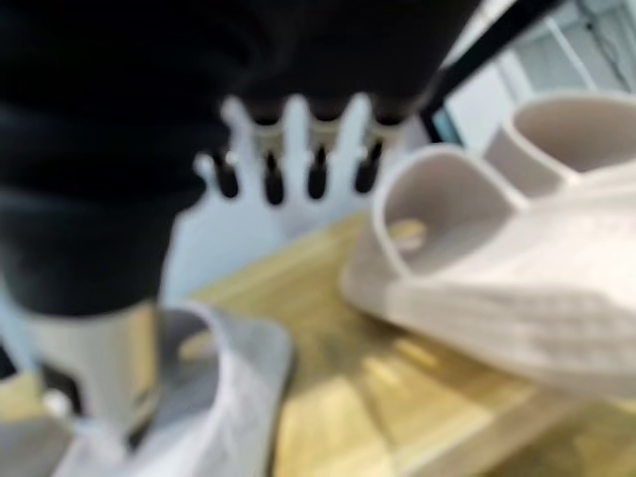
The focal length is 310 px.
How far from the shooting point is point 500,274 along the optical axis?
137mm

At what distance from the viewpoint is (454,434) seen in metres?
0.121

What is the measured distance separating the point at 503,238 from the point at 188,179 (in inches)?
6.79

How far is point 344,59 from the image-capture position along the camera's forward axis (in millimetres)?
74

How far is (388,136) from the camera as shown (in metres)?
0.124

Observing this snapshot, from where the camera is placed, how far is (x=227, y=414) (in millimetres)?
132

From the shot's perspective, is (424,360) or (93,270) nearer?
(93,270)

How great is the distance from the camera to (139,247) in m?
0.066

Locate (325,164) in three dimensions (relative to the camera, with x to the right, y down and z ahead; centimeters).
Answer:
(1.1, -4.2, 14.9)

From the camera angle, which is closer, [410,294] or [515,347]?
[515,347]

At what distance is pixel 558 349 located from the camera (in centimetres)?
11.1

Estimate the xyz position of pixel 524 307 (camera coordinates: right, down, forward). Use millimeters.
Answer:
(85, 21, 121)

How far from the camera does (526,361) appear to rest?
118 mm

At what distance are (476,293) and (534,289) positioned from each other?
0.021 metres

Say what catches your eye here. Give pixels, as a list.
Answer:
- beige slippers (497, 283)

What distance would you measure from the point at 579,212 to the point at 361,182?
11.0 cm

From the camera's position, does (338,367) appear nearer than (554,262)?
No

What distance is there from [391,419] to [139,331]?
11.1 centimetres
